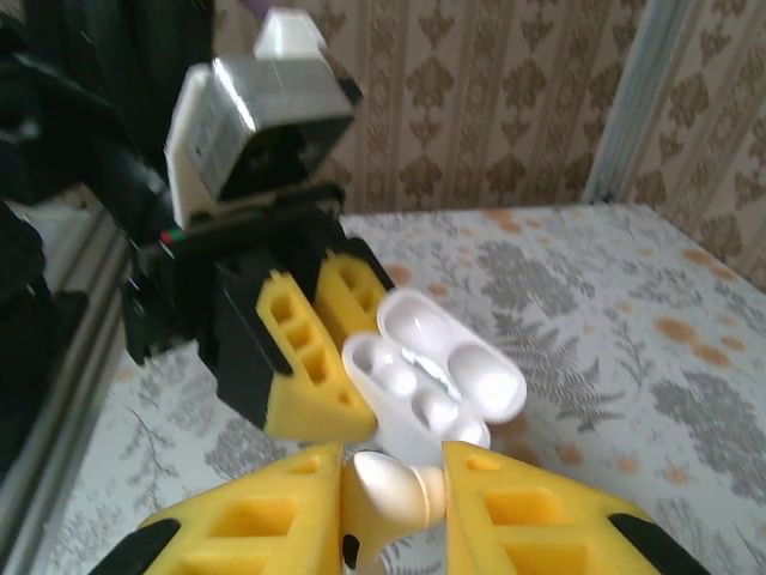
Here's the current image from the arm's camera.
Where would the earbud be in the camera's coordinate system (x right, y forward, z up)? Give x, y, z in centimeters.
0.1, 8.1, -3.7
